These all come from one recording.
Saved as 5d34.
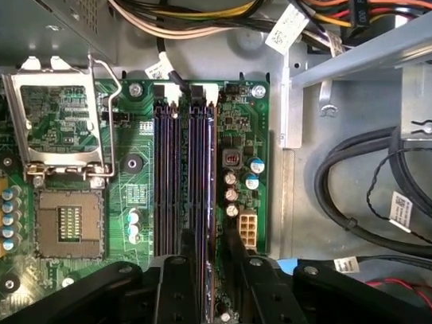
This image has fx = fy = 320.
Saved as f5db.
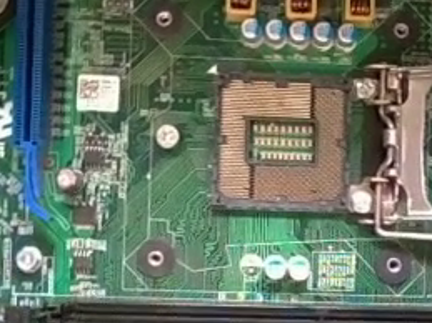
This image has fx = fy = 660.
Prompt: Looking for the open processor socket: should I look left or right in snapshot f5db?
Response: right

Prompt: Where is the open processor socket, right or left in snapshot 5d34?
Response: left

